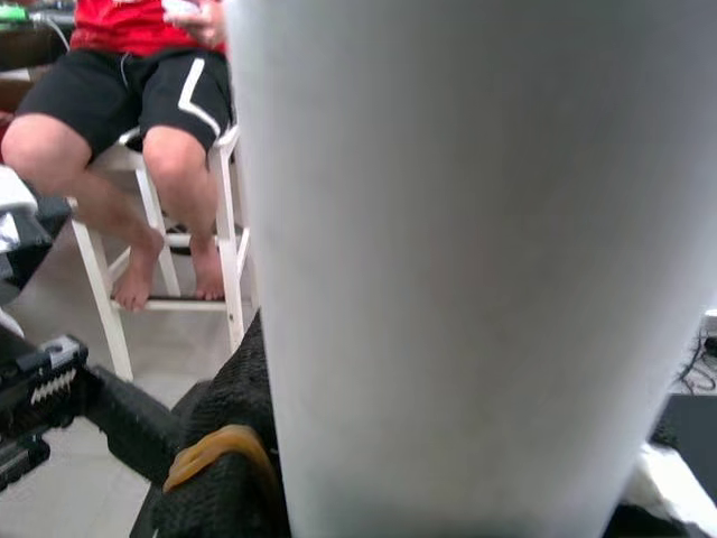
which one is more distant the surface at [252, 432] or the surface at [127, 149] the surface at [127, 149]
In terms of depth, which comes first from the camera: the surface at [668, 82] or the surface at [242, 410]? the surface at [668, 82]
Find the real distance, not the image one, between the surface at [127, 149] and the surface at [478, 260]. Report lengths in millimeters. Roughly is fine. 1084 millimetres
